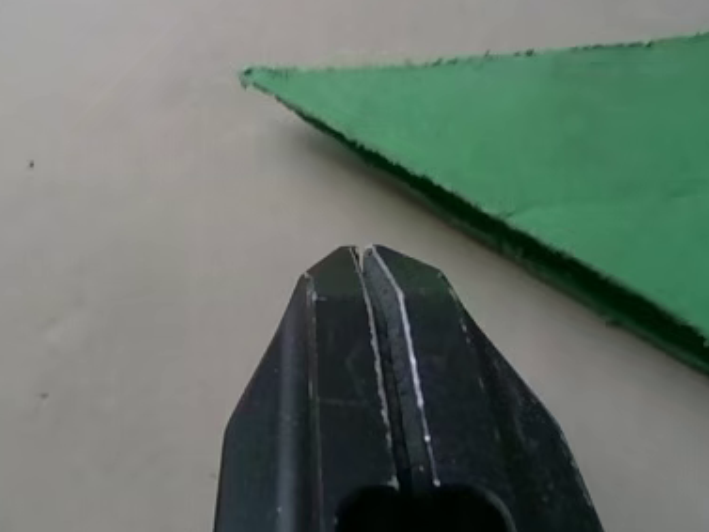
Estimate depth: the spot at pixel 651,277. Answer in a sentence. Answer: The spot at pixel 651,277 lies at roughly 10.6 centimeters from the camera.
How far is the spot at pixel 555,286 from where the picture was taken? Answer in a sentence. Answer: The spot at pixel 555,286 lies at roughly 10.8 centimeters from the camera.
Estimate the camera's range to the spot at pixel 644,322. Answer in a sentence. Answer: The camera sees the spot at pixel 644,322 at a depth of 10.6 centimeters.
